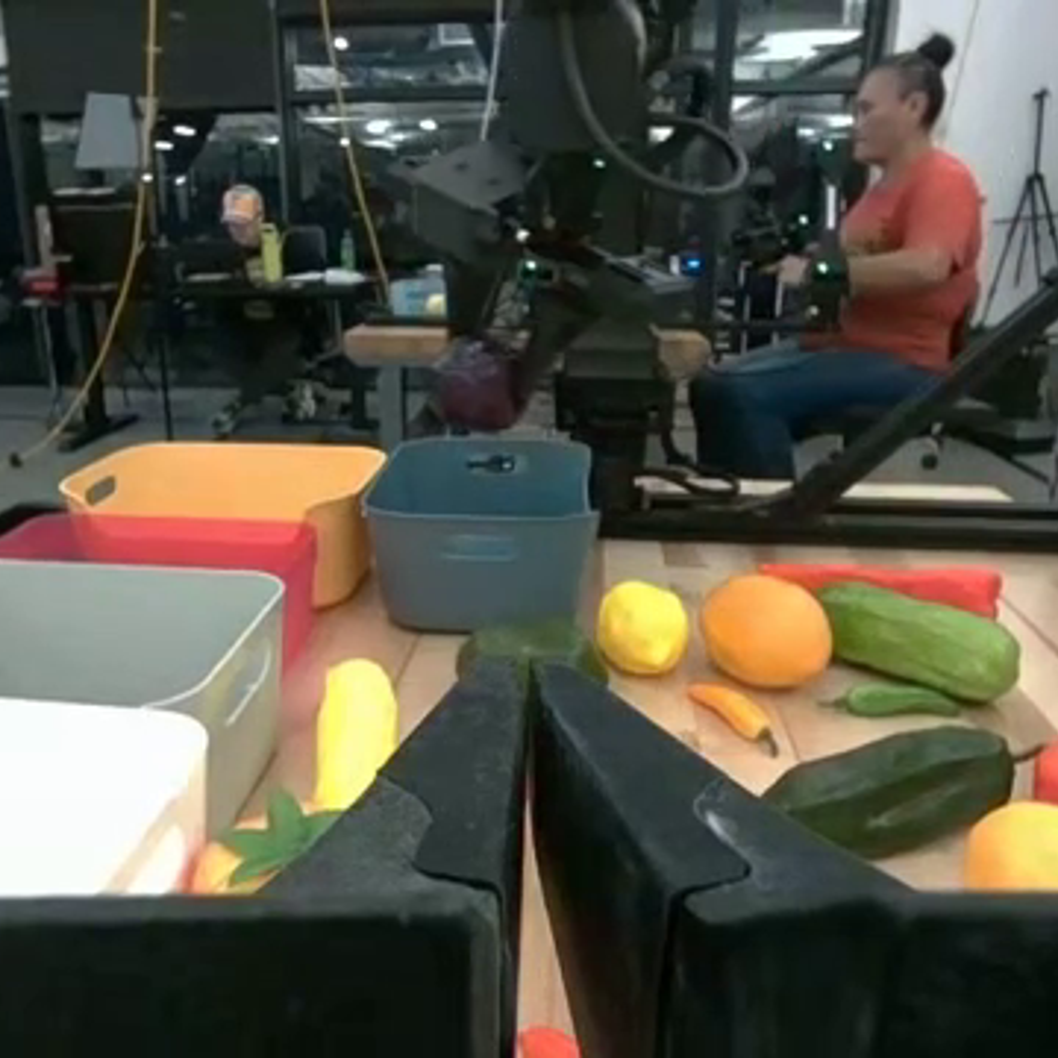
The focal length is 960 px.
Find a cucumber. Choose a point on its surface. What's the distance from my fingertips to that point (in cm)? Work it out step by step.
Where the fingertips would meet: at (520, 705), depth ≈ 11.0 cm
Cucumber: at (915, 642), depth ≈ 49.8 cm
Forward = object depth - fingertip depth = 49.8 - 11.0 = 38.8 cm
Right of the fingertips ≈ 24.4 cm
Down from the fingertips ≈ 3.5 cm
Total distance = sqrt(forward^2 + right^2 + down^2) = sqrt(38.8^2 + 24.4^2 + 3.5^2) = 46.0 cm
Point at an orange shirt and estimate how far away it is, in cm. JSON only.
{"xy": [903, 327], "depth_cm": 226.8}
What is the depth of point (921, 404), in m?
0.715
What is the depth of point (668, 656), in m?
0.515
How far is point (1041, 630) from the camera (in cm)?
58.0
